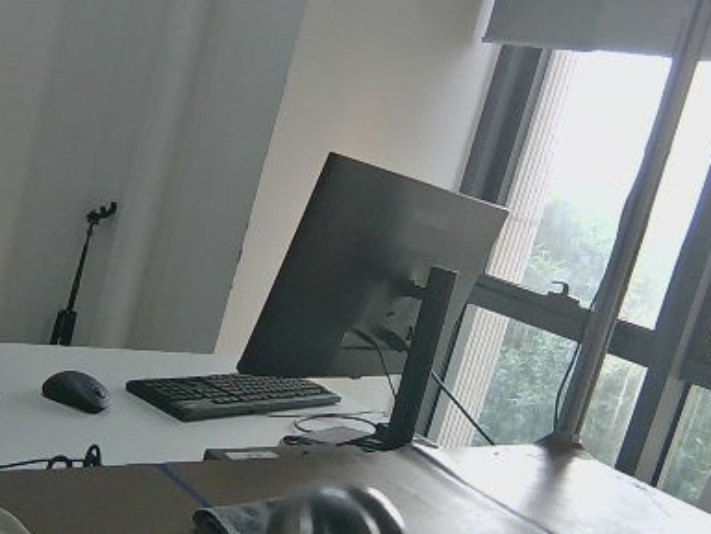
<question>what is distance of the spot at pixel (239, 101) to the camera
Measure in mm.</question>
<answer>2620 mm</answer>
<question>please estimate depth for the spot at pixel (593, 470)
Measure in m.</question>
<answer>1.344 m</answer>
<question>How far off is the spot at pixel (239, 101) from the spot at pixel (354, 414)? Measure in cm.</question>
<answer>130.6 cm</answer>
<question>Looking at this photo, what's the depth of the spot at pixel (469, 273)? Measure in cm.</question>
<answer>152.2 cm</answer>
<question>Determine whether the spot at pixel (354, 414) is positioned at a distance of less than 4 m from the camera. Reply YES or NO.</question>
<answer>YES</answer>
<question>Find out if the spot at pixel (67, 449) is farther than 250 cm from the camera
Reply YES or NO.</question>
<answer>NO</answer>
